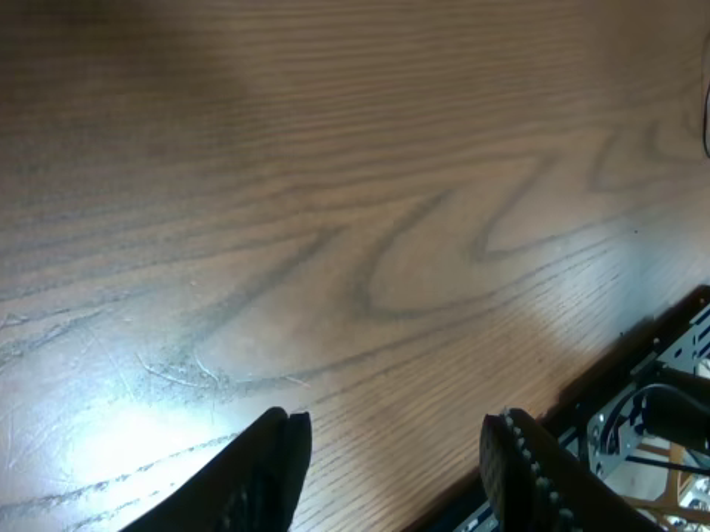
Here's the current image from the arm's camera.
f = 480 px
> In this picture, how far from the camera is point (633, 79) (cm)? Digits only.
39.1
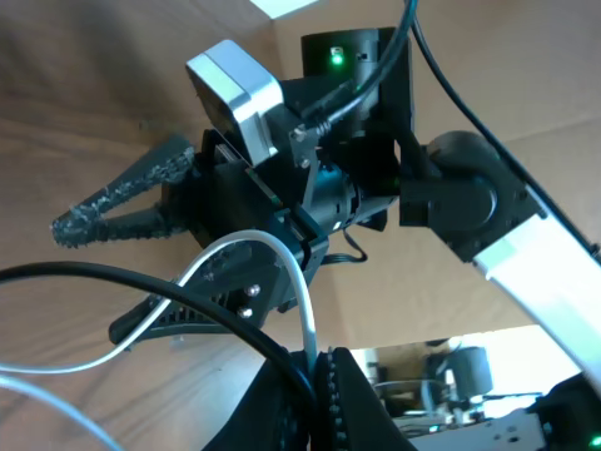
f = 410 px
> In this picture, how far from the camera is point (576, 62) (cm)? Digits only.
76.7
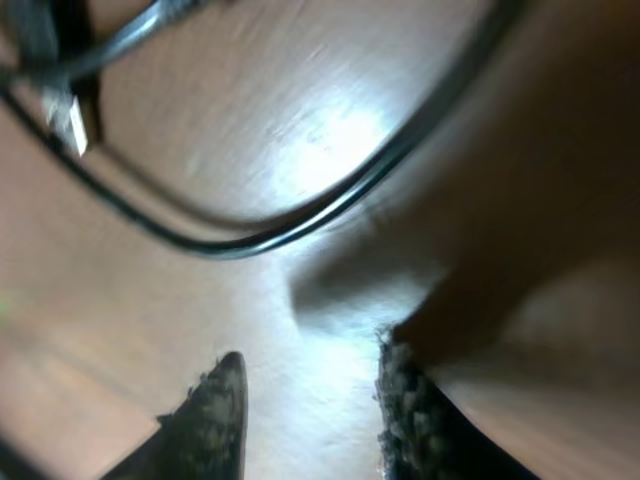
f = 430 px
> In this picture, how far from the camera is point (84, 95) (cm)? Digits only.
10.1
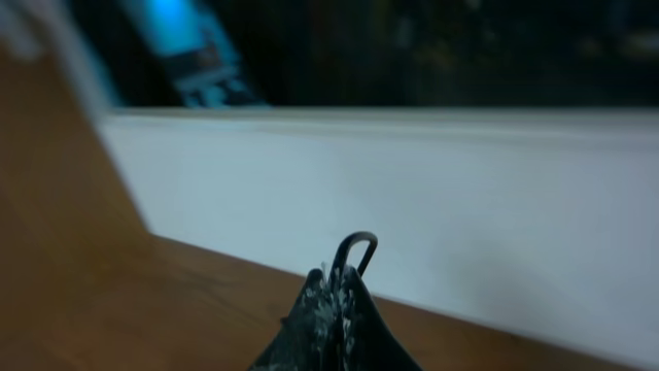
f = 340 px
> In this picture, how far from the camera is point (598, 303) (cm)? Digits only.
46.9
